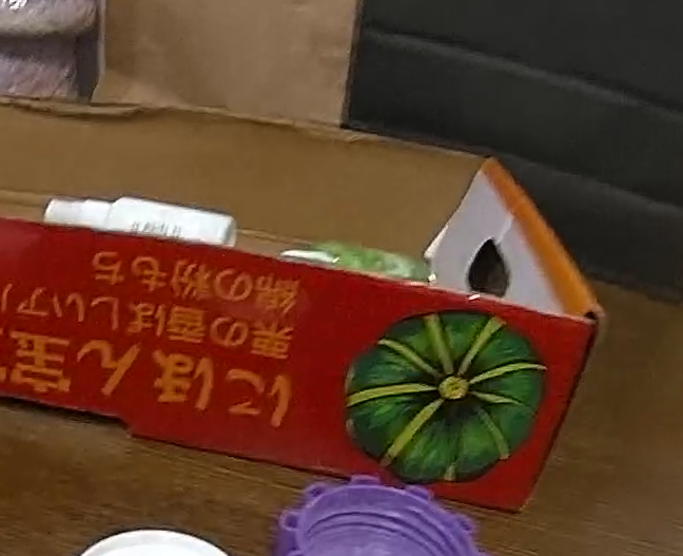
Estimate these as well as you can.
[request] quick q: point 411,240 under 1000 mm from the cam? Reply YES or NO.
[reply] YES
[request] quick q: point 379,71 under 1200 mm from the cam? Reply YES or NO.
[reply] YES
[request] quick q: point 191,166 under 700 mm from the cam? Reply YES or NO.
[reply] YES
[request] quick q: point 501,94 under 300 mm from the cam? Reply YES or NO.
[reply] NO
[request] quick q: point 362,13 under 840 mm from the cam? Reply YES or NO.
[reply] YES
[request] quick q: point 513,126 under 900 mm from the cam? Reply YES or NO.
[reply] YES
